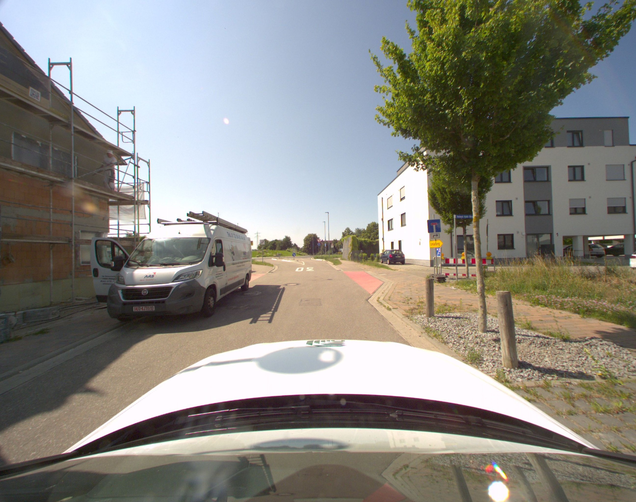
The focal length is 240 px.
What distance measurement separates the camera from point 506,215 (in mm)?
20229

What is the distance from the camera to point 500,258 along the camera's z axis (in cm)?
2008

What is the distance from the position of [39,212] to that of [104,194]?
207 cm

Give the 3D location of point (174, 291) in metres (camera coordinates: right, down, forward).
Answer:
(-3.08, 0.87, 4.95)

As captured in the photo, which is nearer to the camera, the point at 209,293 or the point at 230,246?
the point at 209,293

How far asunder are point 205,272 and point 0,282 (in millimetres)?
5367

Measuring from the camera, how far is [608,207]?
75.7ft

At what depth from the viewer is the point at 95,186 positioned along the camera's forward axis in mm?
8866

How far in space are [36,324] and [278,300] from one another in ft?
18.2

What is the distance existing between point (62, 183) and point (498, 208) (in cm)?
2692

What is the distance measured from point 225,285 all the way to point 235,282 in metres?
1.17

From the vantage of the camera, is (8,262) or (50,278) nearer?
(8,262)

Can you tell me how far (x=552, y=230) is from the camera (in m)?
20.2

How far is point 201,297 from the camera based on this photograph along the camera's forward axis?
5.35m

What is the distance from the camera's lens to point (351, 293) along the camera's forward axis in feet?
28.0

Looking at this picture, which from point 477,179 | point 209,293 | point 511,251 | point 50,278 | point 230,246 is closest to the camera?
point 477,179

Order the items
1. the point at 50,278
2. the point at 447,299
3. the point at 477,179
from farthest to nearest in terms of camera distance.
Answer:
1. the point at 50,278
2. the point at 447,299
3. the point at 477,179

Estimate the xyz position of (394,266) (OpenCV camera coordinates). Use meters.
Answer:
(6.23, 1.45, 20.52)

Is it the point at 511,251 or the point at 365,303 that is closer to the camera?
the point at 365,303

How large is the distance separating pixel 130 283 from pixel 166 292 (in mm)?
770

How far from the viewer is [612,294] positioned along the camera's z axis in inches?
198

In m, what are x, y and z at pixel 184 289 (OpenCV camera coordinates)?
(-2.96, 0.84, 5.10)

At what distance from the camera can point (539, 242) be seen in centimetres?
2018
